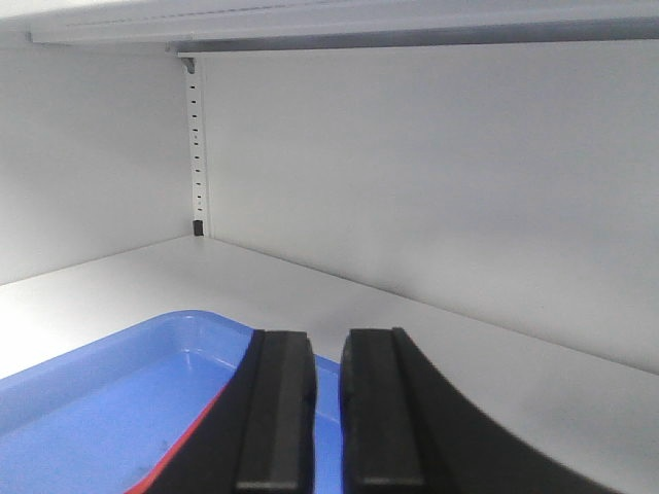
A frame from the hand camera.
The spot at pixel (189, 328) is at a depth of 444 millimetres.
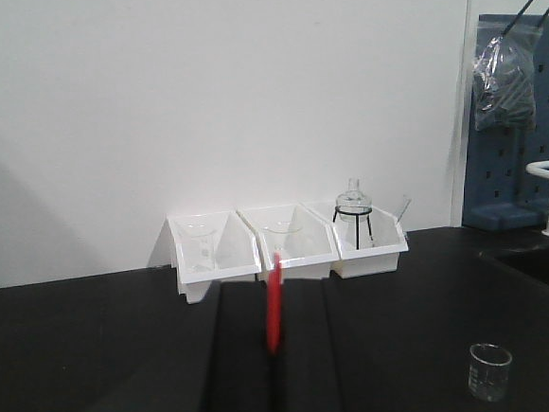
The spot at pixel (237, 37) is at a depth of 979 millimetres.
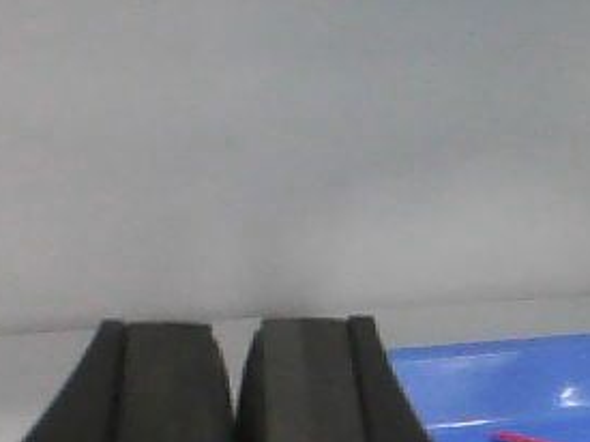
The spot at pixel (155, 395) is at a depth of 103 millimetres.
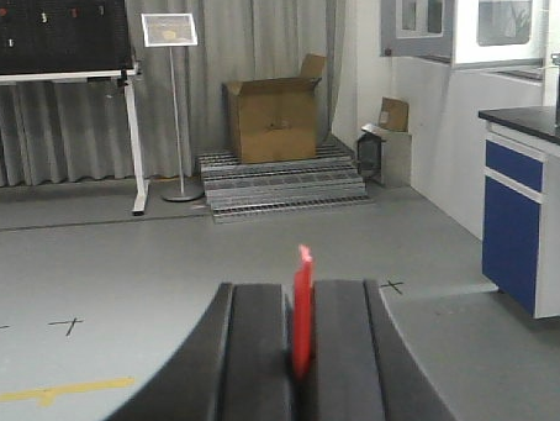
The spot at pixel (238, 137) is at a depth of 3735 millimetres.
